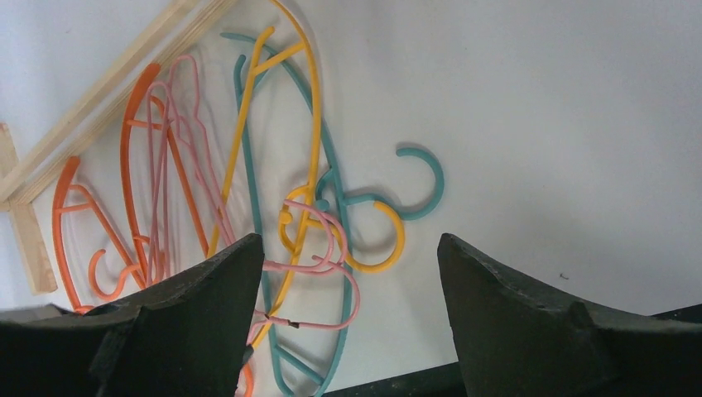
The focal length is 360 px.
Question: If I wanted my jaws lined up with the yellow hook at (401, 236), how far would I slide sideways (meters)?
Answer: right: 0.040 m

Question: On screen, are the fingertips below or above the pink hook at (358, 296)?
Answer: above

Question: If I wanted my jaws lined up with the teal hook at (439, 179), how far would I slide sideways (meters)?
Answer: right: 0.070 m

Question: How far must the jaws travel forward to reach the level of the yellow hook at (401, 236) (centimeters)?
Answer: 7.7 cm

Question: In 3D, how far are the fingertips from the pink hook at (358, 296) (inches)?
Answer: 6.5 in

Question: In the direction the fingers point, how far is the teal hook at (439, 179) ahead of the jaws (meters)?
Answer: 0.110 m

